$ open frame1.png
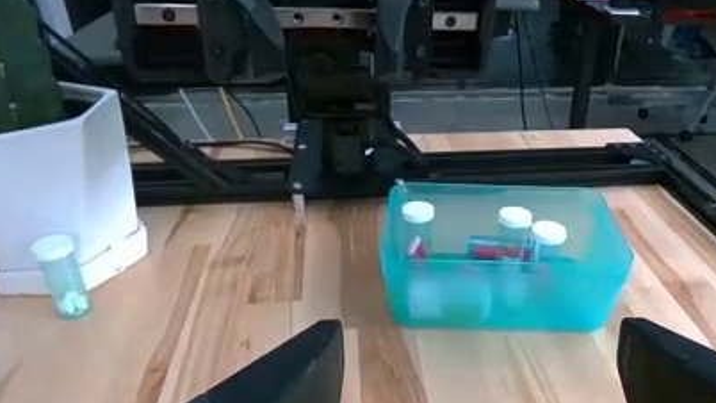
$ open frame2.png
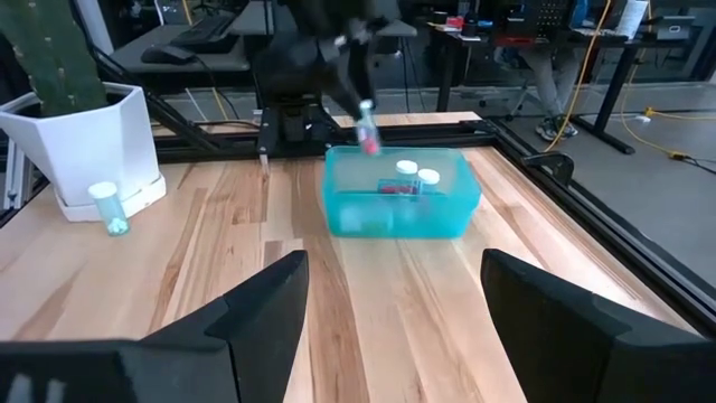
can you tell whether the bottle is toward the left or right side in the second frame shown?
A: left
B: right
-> A
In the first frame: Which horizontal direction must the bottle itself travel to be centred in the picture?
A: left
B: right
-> B
